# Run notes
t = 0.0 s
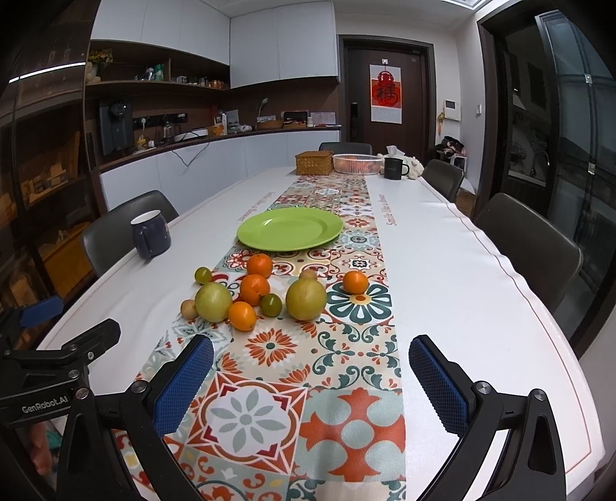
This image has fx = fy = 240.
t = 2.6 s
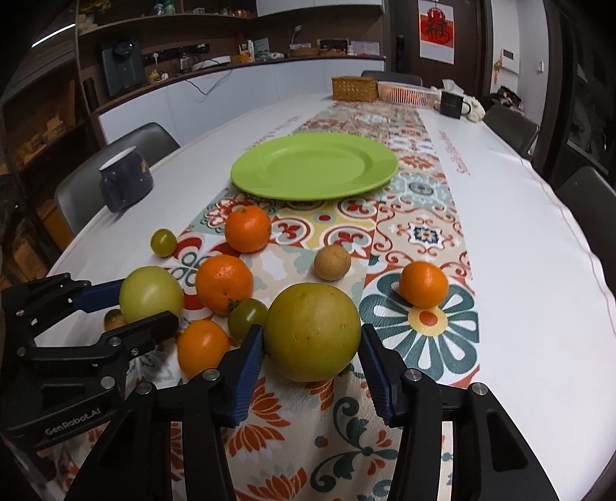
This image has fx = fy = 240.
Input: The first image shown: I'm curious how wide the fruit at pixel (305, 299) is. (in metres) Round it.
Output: Approximately 0.05 metres
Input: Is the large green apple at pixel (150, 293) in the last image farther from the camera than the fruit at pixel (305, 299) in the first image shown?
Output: No
